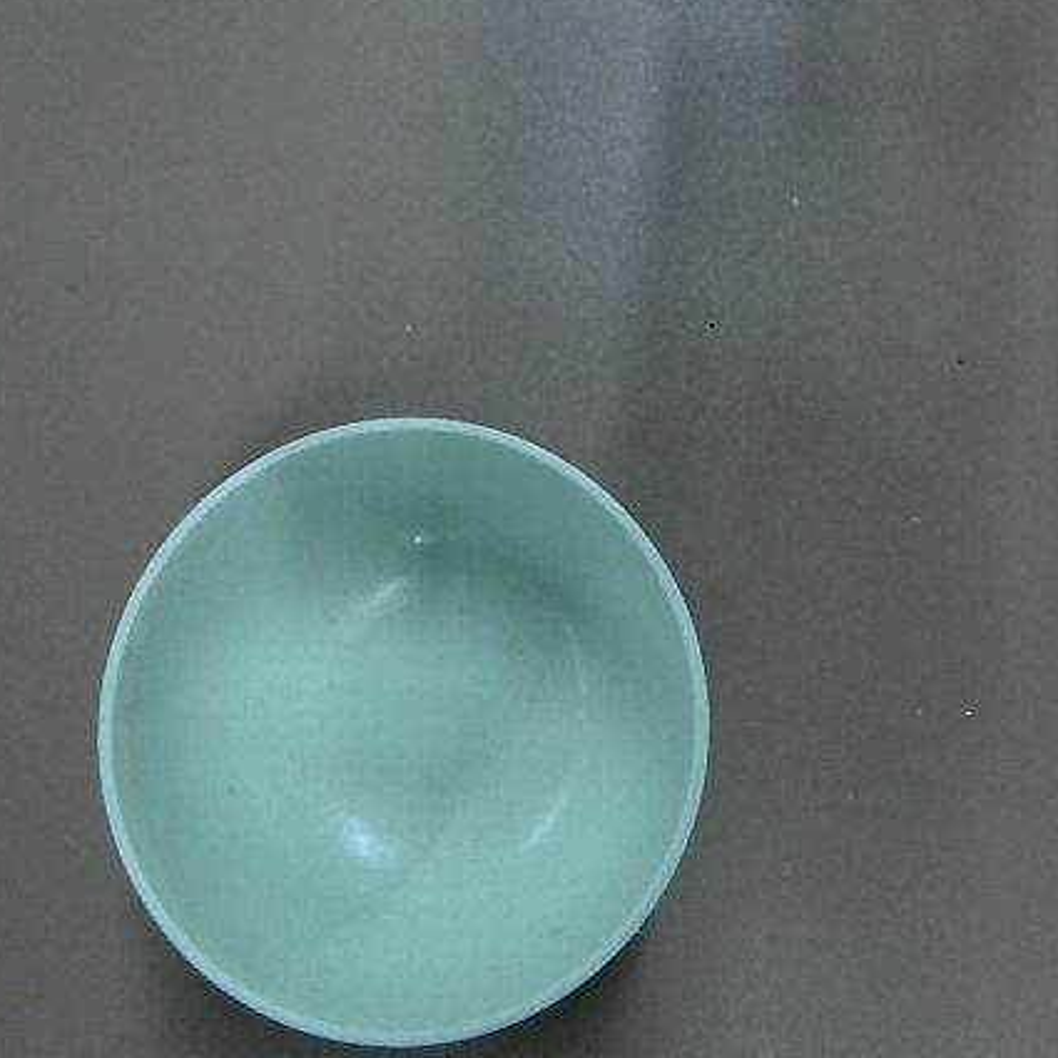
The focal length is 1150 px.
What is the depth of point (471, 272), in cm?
33.1
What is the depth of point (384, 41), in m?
0.344
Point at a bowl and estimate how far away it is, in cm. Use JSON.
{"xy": [404, 698], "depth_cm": 30.5}
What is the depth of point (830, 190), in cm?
33.2
